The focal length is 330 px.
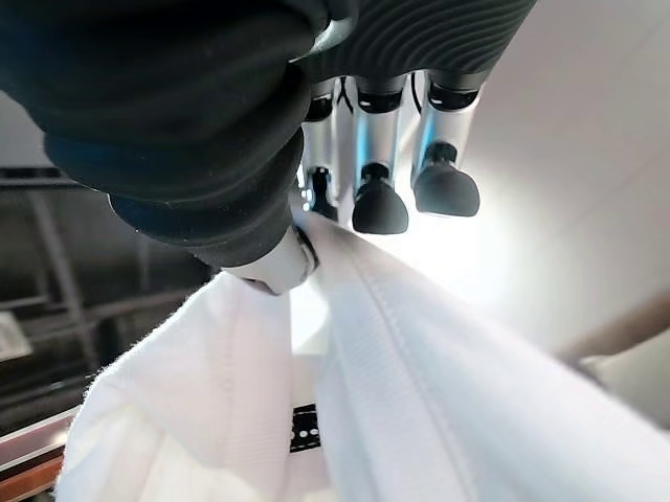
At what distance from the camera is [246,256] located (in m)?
0.089

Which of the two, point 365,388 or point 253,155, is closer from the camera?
point 253,155

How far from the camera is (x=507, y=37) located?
0.078 meters

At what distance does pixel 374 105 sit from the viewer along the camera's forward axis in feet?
0.401

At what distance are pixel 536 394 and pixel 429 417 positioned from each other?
0.026 meters

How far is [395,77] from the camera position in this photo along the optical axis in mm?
102

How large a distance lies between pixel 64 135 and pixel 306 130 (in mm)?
87

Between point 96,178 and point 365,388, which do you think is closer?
point 96,178

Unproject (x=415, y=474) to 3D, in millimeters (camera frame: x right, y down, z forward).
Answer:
(25, 56, 88)

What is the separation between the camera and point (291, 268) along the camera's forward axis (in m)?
0.101

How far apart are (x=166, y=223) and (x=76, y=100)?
0.094 feet

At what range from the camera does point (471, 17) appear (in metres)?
0.074

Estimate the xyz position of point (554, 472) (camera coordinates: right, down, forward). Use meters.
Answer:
(0.050, 0.044, 0.070)

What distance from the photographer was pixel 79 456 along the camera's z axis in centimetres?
9.9

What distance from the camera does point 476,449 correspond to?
0.081 m

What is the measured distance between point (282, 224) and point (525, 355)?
0.070 metres

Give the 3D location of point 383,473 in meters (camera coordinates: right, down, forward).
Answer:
(0.017, 0.057, 0.091)

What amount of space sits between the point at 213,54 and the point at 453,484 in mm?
108

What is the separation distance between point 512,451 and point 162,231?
0.094 m

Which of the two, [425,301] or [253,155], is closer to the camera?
[253,155]

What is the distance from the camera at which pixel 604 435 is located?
0.068 m
